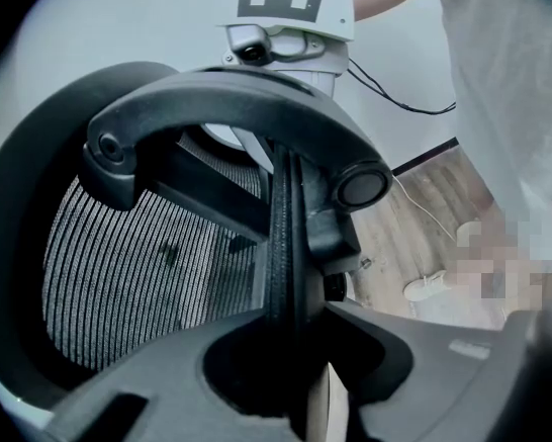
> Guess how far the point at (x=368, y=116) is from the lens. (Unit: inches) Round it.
About 27 inches
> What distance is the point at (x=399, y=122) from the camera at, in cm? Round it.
About 65 centimetres
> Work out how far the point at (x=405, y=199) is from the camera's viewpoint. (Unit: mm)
About 837 millimetres
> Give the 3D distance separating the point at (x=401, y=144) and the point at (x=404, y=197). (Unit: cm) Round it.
About 37 centimetres
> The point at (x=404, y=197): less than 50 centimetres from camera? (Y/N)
N
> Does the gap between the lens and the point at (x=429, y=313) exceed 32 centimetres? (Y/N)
Y
